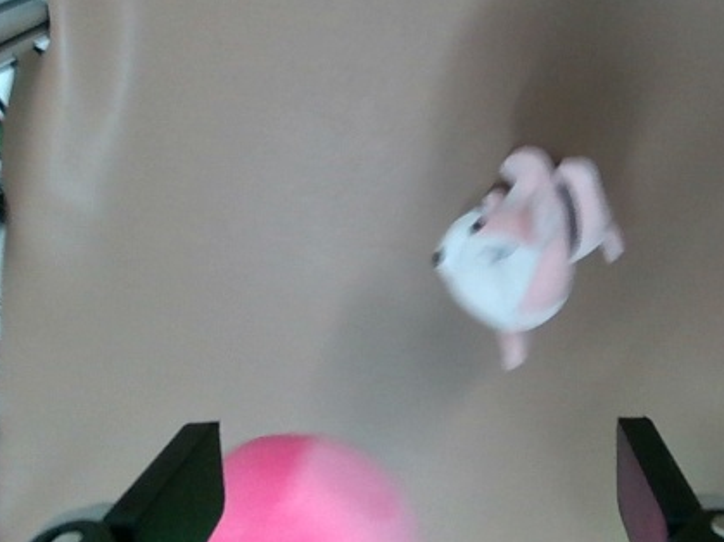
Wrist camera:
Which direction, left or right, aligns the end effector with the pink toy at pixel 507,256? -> Confirmed: right.
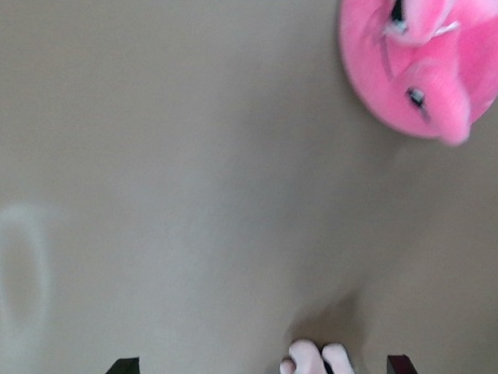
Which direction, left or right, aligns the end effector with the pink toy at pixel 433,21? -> Confirmed: right.
